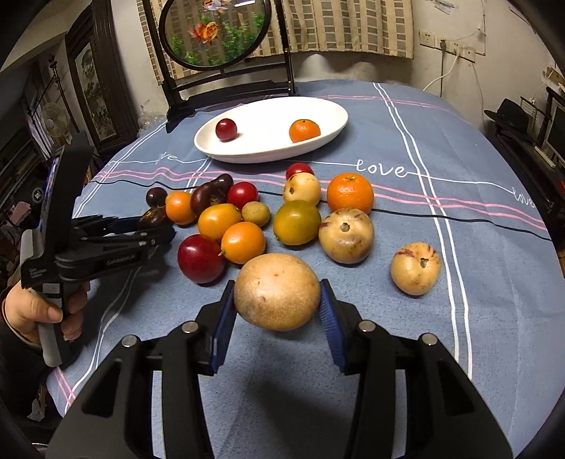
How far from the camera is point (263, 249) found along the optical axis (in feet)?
0.586

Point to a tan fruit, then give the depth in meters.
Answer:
(277, 291), 0.098 meters

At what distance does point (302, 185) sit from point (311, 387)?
0.164m

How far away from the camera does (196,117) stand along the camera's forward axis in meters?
0.495

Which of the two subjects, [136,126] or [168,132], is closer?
[168,132]

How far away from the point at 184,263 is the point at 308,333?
0.109 meters

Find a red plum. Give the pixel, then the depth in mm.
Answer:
(200, 258), 160 mm

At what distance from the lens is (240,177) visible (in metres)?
0.273

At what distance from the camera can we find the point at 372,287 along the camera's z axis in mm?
150

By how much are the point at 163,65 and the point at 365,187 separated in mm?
613

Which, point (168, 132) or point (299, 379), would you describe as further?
point (168, 132)

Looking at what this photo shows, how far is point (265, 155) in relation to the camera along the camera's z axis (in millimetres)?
247

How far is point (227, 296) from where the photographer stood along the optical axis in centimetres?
10.1

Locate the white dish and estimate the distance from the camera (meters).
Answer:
[328,118], 0.329 meters

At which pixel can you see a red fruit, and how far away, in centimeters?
(226, 130), 32.5 centimeters

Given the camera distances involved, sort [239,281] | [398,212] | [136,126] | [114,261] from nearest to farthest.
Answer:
[239,281] < [114,261] < [398,212] < [136,126]

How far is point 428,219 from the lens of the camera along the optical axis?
179mm

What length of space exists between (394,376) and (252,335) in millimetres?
112

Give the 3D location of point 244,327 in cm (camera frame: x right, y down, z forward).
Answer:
(-2.6, 7.0, 14.5)

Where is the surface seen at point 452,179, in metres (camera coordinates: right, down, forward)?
(0.218, -0.065, 0.204)

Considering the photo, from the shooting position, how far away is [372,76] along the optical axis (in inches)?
31.66

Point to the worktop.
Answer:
(477, 219)
